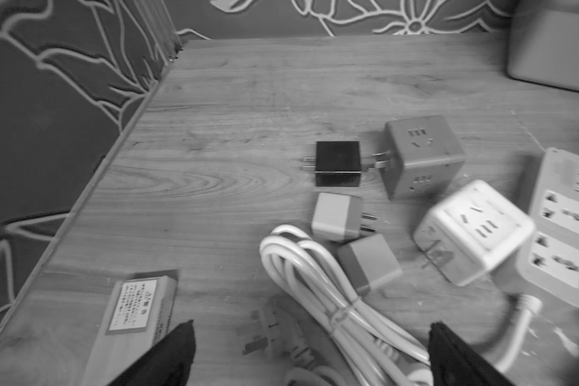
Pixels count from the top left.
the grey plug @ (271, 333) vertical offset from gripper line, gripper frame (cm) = down: 7.2
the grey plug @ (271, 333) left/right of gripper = left
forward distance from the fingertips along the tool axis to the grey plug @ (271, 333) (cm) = 5.1
